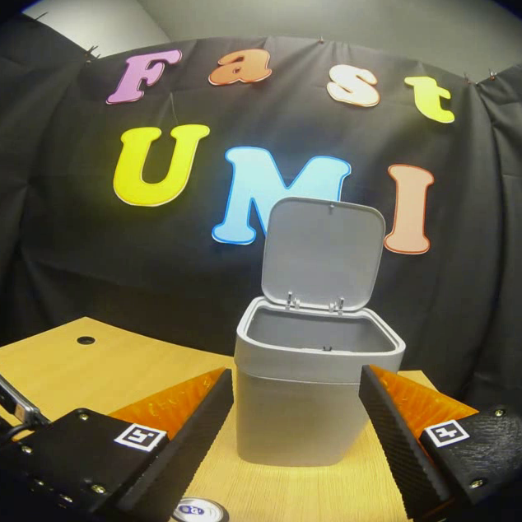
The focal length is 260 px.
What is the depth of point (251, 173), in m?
0.658
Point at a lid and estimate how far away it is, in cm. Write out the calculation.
Position in the image: (323, 246)
Endpoints: (265, 247), (379, 261)
Size in pixels = √((379 - 265)² + (261 - 247)²) = 115 px
Real size ≈ 19.2 cm
Distance = focal length × real size / size in pixels = 260 × 19.2 / 115 = 43.4 cm
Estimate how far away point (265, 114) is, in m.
0.664
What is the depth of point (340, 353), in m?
0.245
